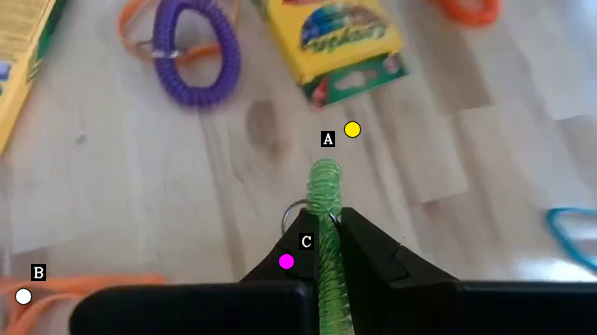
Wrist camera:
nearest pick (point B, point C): point C
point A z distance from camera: 171mm
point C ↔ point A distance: 118mm
